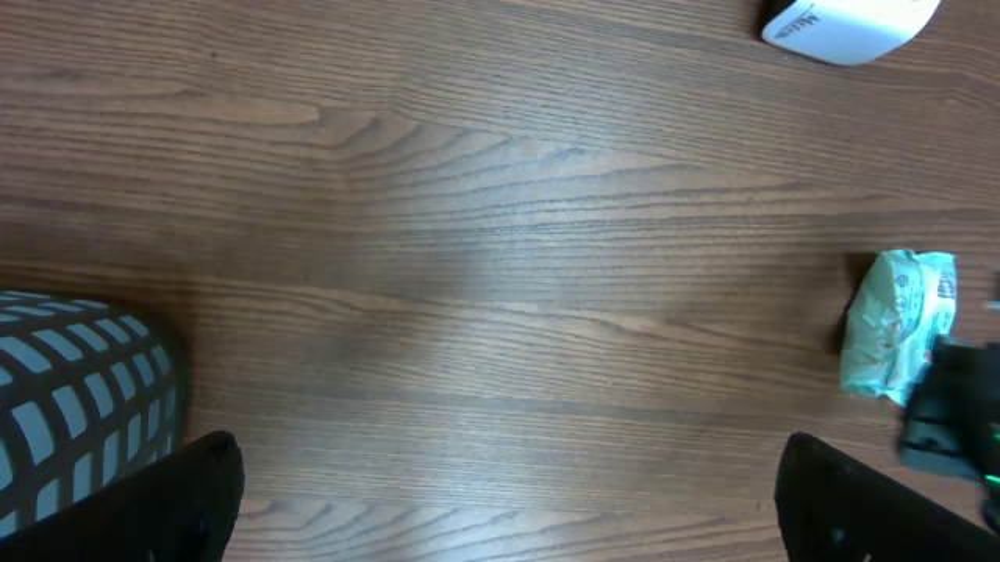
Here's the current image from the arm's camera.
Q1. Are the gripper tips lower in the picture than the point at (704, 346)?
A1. Yes.

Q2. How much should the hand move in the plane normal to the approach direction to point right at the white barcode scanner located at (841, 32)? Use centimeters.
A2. Move the gripper 23.0 cm right and 7.5 cm up.

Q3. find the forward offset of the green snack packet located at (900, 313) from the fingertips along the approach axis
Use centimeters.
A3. Something like 24.5 cm.

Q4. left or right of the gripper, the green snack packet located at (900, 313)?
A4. The answer is right.

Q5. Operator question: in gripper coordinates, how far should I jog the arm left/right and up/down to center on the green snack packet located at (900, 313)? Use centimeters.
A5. Aligning the claw with the green snack packet located at (900, 313) in the gripper's own frame takes 28.6 cm right and 10.6 cm down.

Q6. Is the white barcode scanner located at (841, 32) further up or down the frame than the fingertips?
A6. The white barcode scanner located at (841, 32) is further up in the frame.

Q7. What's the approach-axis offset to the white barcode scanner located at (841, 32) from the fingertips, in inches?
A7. 12.3 in forward.

